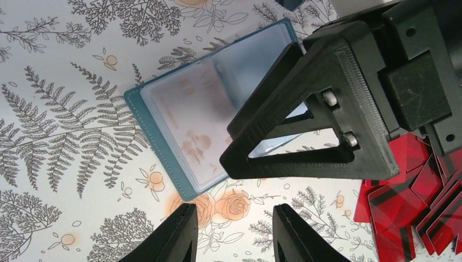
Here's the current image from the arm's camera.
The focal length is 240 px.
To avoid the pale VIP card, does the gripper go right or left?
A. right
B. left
A
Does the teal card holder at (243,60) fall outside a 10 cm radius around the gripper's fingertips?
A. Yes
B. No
A
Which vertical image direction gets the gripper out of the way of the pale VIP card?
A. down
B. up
A
